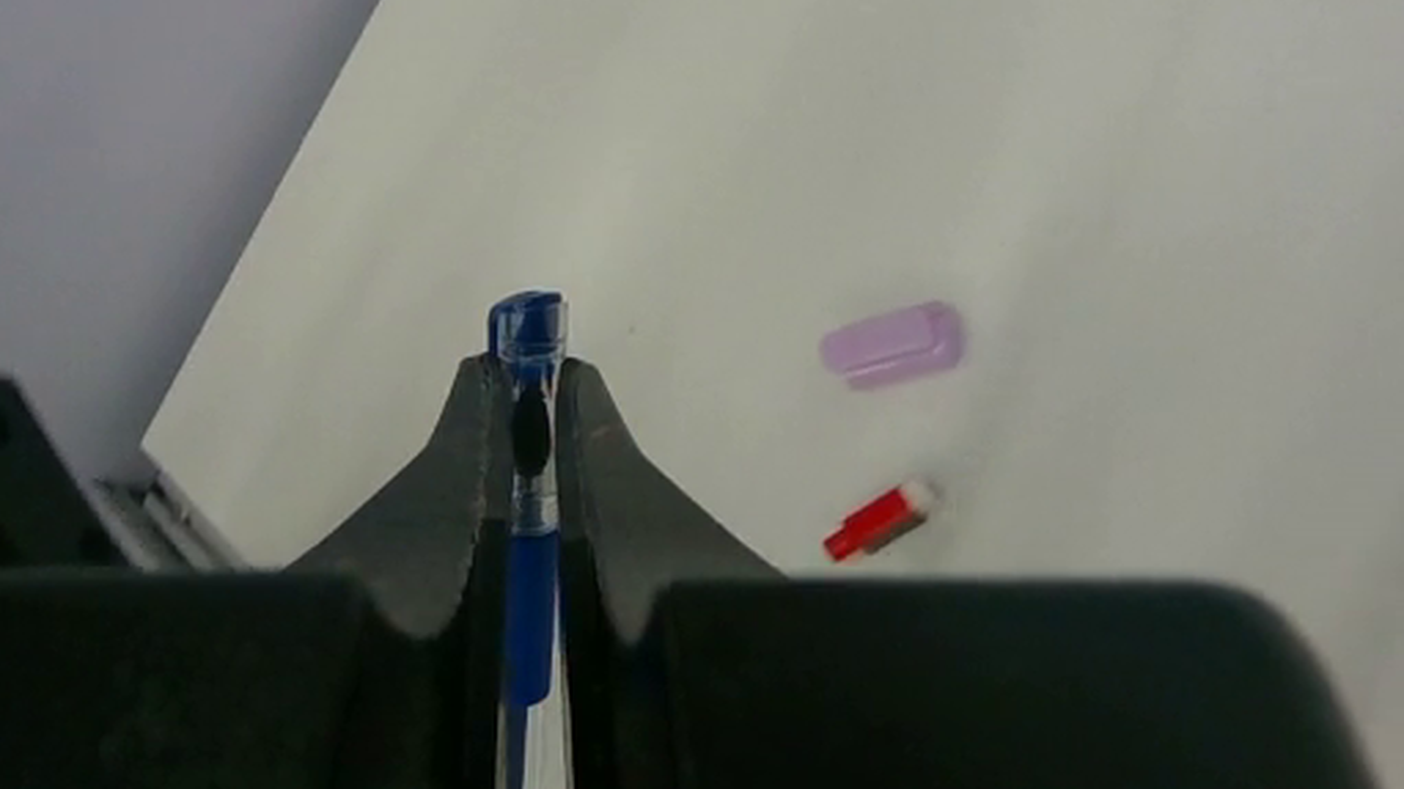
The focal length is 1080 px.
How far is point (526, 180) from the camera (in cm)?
54.3
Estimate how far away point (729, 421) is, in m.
0.420
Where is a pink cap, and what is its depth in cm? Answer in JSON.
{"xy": [888, 342], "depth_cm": 37.6}
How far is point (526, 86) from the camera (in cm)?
56.9
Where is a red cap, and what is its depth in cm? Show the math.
Pixel: (880, 520)
Edge pixels: (828, 552), (935, 489)
Apparent size = sqrt((935 - 828)^2 + (552 - 489)^2) = 124 px
Physical size: about 4.1 cm
Depth = focal length * physical size / apparent size = 1080 * 4.1 / 124 = 35.7 cm
